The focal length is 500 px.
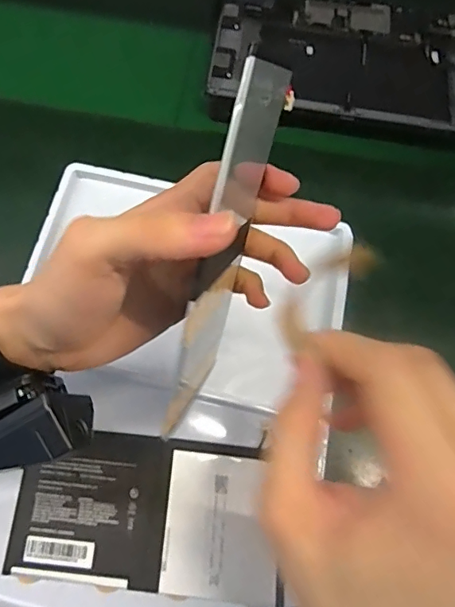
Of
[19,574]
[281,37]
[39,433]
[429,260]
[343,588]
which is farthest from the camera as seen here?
[281,37]

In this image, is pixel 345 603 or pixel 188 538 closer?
pixel 345 603

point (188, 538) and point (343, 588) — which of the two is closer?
point (343, 588)

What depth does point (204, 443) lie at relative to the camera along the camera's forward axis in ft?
1.123

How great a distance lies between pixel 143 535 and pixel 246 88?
275 millimetres

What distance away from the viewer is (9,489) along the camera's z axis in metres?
0.319

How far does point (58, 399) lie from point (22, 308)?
0.048m

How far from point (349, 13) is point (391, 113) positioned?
0.126m

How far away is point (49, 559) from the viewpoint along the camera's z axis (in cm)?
30.9

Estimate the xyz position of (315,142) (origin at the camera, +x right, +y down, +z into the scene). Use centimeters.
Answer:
(7.6, -14.4, 45.0)

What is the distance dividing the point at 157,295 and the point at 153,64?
0.438 meters

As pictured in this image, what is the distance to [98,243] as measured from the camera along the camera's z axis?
0.188 meters

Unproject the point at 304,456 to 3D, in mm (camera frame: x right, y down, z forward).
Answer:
(28, 56, 191)

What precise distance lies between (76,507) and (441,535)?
0.234 metres

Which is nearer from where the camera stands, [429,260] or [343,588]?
[343,588]

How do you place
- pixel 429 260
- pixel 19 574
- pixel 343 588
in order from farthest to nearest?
pixel 429 260, pixel 19 574, pixel 343 588

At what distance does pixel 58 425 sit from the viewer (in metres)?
0.228

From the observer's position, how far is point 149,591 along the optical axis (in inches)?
12.26

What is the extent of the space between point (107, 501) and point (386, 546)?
0.207 m

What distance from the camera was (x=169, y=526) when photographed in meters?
0.324

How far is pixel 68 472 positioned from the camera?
327mm

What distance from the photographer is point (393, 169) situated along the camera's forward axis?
1.469 ft

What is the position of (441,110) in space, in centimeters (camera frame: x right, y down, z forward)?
(18.9, -17.4, 46.2)
